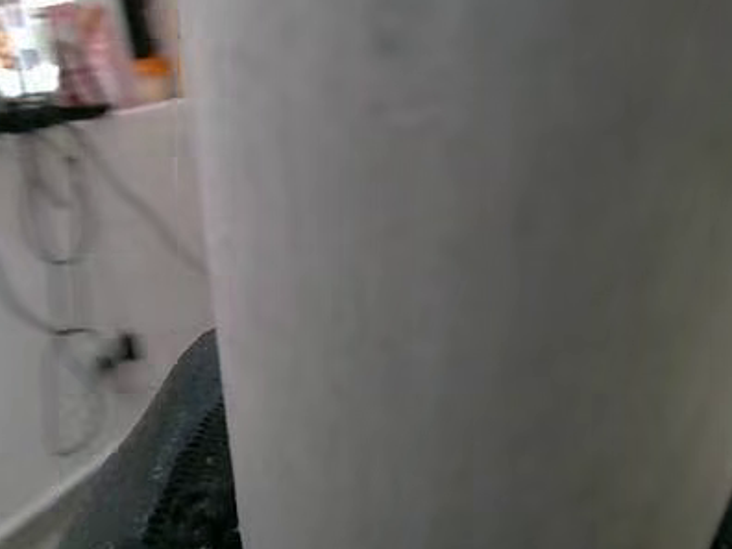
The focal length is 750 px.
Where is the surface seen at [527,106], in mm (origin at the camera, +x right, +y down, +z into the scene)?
(11, -11, 49)

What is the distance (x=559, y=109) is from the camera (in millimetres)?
49

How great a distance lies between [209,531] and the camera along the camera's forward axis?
0.200 ft

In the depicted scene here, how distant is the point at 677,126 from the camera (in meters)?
0.049

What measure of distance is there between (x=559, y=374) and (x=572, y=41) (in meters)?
0.024

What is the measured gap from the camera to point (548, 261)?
53 mm

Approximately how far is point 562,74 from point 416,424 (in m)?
0.029

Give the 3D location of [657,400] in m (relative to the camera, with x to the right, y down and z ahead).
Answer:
(0.022, 0.010, 0.058)

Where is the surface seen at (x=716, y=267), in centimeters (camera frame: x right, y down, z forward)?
(2.5, 0.0, 5.4)

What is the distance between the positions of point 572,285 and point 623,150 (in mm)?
10

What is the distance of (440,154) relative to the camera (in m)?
0.051

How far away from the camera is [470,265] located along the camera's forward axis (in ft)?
0.176

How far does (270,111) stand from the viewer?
0.054 m

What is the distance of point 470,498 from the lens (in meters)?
0.061

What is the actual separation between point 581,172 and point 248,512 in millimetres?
37

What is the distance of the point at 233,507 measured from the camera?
0.063 m
